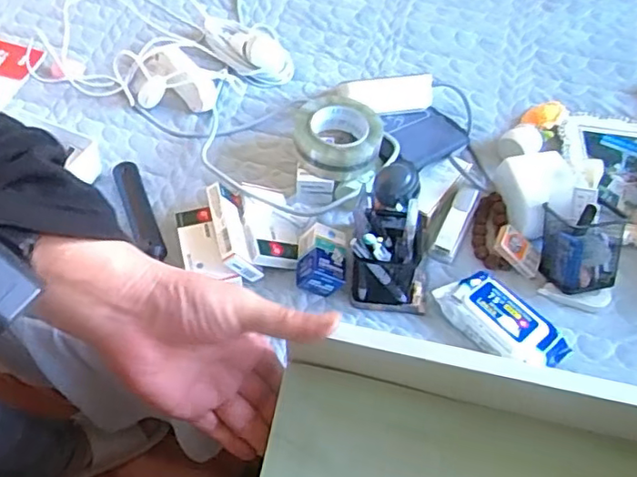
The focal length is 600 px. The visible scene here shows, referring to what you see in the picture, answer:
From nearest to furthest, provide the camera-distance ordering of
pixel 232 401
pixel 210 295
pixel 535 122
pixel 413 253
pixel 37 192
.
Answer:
pixel 37 192
pixel 210 295
pixel 232 401
pixel 413 253
pixel 535 122

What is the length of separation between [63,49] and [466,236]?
0.726m

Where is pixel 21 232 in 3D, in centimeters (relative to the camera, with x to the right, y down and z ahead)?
(-15.1, -0.3, 30.4)

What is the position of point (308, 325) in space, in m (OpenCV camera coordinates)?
(-0.006, 0.051, 0.351)

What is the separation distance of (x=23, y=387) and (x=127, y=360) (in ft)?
2.454

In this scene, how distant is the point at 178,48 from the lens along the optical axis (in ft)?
3.158

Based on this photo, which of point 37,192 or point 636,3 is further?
point 636,3

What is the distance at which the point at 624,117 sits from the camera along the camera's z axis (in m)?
0.937

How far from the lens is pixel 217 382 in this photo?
0.398 m

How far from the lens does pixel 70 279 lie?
0.336 m

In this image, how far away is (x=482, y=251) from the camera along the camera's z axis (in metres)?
0.793

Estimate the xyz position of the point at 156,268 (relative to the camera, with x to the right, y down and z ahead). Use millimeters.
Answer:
(-98, 18, 361)

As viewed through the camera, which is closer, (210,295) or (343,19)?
(210,295)

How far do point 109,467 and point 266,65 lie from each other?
730mm

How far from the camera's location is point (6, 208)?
0.995ft

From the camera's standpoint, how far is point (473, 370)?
1.186ft

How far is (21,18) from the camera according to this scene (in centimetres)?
104.4

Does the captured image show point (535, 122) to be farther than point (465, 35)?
No

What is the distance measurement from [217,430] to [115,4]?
873 millimetres

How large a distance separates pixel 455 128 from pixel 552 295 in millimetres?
276

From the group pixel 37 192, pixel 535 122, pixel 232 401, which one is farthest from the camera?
pixel 535 122

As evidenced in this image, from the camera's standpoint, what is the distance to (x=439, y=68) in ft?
3.284

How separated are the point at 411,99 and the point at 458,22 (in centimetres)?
27.1
